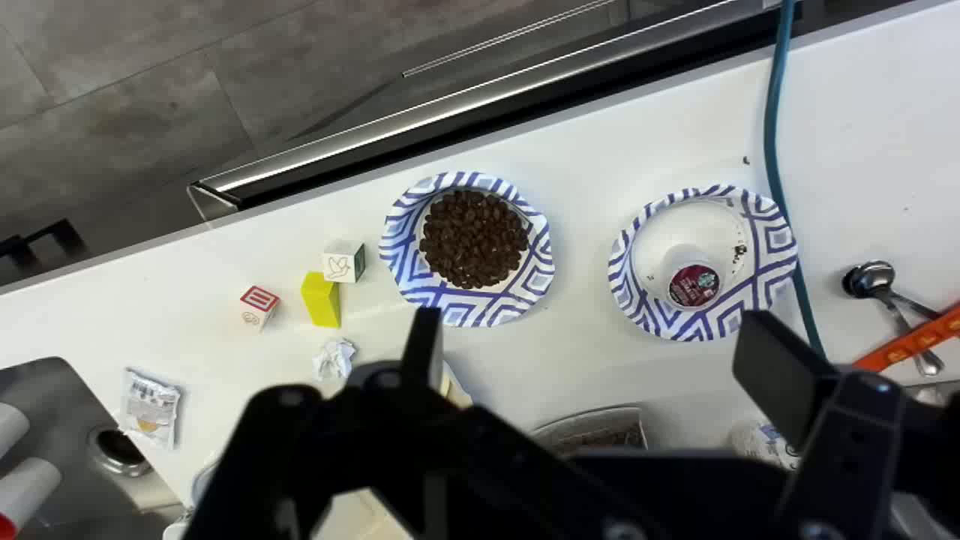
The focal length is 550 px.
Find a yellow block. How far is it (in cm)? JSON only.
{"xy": [321, 301], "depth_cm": 50.7}
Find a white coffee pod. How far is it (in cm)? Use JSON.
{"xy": [694, 285], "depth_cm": 44.9}
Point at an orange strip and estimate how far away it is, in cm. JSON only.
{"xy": [911, 343], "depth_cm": 47.5}
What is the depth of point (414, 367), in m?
0.12
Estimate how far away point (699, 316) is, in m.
0.47
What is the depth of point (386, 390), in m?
0.11
